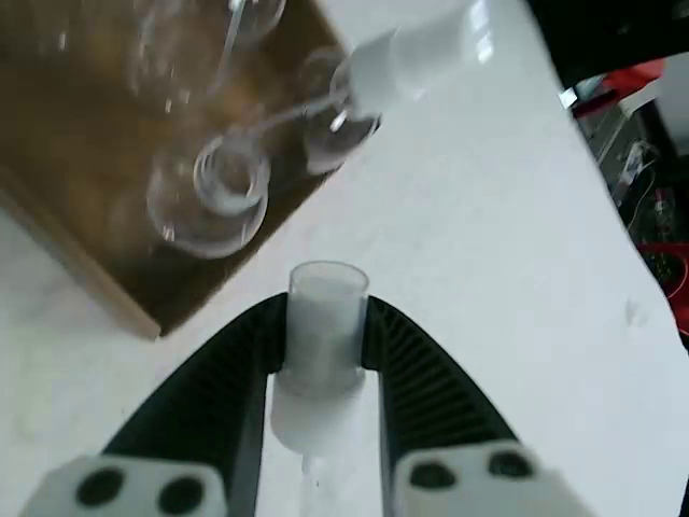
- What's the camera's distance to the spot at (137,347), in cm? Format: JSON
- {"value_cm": 23.5}
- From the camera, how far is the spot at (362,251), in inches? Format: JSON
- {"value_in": 12.6}
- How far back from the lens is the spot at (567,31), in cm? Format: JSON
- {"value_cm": 51.4}
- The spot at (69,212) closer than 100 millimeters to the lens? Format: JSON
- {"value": false}
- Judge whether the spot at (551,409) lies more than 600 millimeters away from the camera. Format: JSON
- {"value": false}
